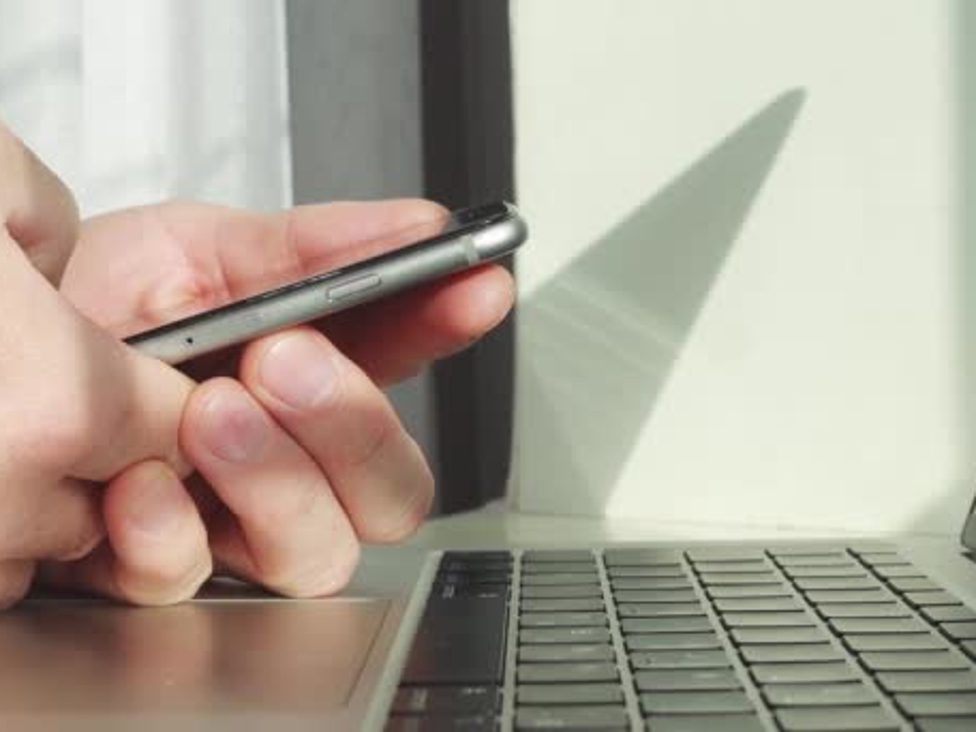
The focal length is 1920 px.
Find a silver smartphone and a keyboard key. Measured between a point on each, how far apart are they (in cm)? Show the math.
Silver smartphone: pixel (341, 285), depth ≈ 39.7 cm
Keyboard key: pixel (820, 694), depth ≈ 29.9 cm
Offset in the image plane ≈ 10.1 cm
Depth offset = 39.7 − 29.9 = 9.8 cm
Total distance = √(offset in the image plane² + depth offset²) = √(10.1² + 9.8²) = 14.1 cm
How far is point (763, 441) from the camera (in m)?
0.526
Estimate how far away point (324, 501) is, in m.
0.425
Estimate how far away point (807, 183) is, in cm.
51.5
